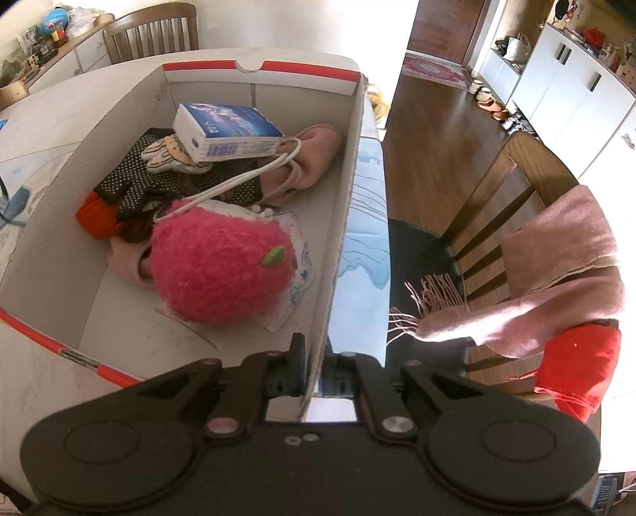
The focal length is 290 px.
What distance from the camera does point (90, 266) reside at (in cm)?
20.5

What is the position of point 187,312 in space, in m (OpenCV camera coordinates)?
(-0.075, 0.024, 0.164)

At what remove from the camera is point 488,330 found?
17.47 inches

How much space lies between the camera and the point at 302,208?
272mm

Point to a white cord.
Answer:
(247, 175)

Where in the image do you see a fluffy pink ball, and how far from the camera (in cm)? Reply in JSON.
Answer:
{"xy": [219, 270], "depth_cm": 15.1}

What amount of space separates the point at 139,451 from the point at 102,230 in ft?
0.708

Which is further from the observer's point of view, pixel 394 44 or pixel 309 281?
pixel 394 44

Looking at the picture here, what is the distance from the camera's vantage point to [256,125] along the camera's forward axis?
21.0 centimetres

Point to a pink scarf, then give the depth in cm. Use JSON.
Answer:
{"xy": [556, 278], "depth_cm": 32.6}

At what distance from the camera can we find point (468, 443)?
46 millimetres

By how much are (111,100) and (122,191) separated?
0.368 meters

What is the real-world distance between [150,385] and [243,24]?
1323mm

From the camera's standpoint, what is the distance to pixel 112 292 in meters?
0.219

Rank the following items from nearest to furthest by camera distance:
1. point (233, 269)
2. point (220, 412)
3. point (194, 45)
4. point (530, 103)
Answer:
point (220, 412), point (233, 269), point (194, 45), point (530, 103)

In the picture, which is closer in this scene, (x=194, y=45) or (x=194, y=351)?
(x=194, y=351)

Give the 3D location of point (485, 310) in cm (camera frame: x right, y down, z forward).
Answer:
(28.7, 6.4, 43.6)

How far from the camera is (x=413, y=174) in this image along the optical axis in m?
1.339

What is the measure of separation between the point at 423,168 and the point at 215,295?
1.456 metres

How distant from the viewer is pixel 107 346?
19.9cm
